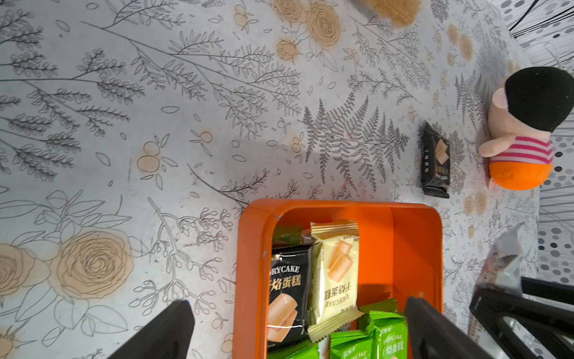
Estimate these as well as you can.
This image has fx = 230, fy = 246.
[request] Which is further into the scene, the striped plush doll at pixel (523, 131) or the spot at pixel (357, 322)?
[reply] The striped plush doll at pixel (523, 131) sits farther back.
